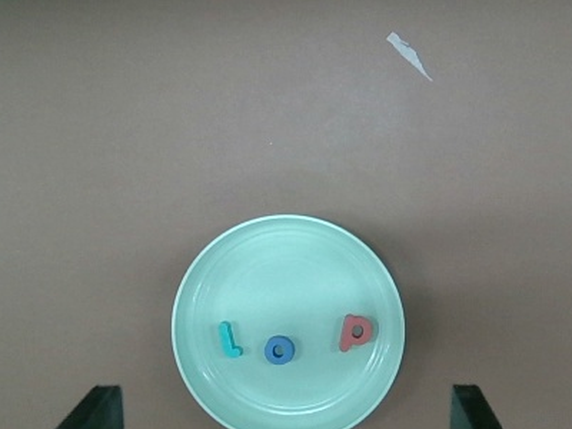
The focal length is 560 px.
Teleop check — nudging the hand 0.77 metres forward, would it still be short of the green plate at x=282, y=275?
No
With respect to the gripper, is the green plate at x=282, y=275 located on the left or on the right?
Left
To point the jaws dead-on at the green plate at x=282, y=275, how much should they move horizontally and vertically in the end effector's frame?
0.026 metres to the left, 0.043 metres down
